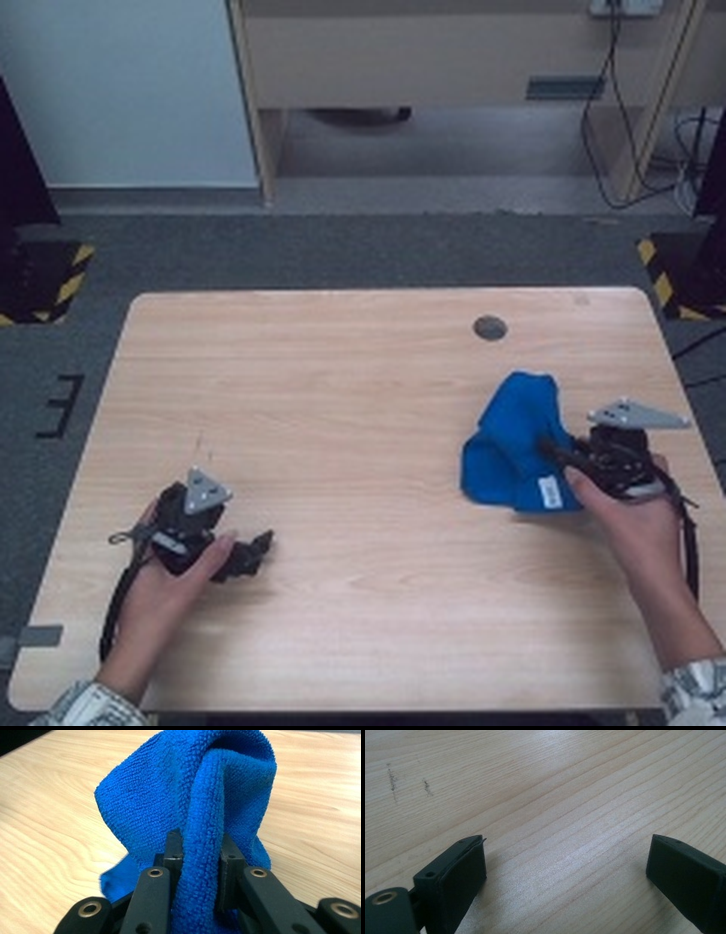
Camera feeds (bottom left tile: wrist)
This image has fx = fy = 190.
Estimate the distance that separates the blue cloth @ (187, 806) and the spot at (141, 887).
0.043 meters
i need the depth for the spot at (193, 811)
0.081 meters
What distance is the blue cloth @ (187, 806) from the camera at?
0.088 meters
Depth estimate for the spot at (144, 877), please.
0.068 meters
Which is farther out, the spot at (277, 778) or the spot at (298, 745)?
the spot at (298, 745)
From this vantage point, how far off is the spot at (141, 887)?
0.062 meters
